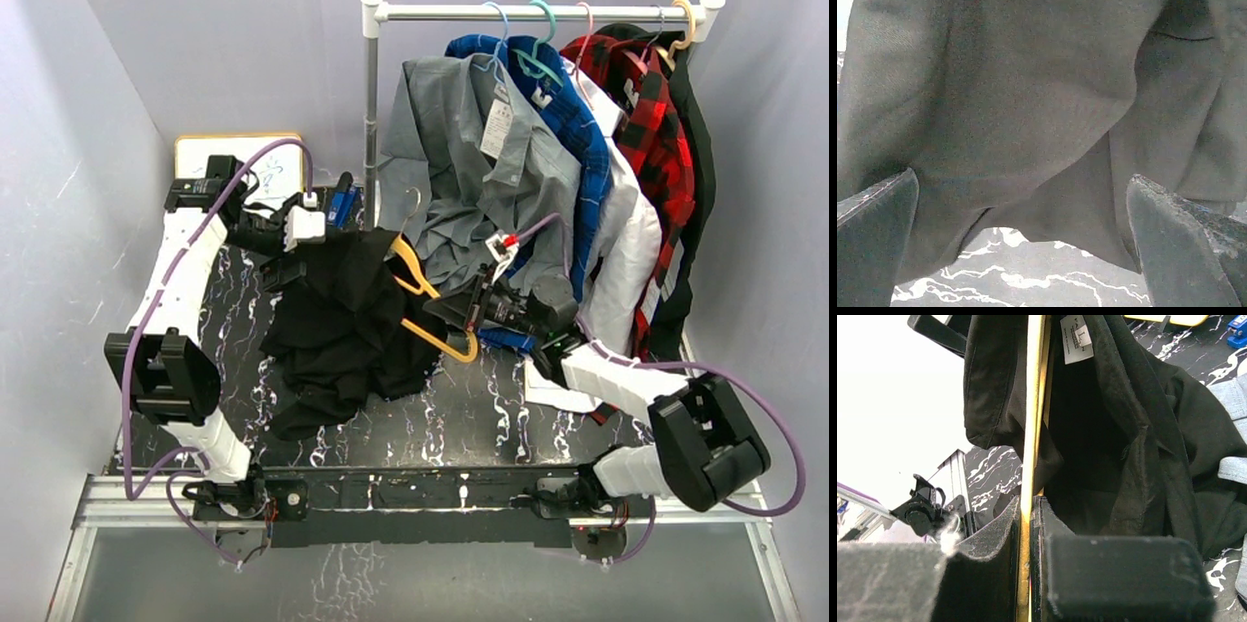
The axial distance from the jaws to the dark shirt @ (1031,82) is 1.3 inches.
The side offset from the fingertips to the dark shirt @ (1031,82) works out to 0.2 inches to the right.
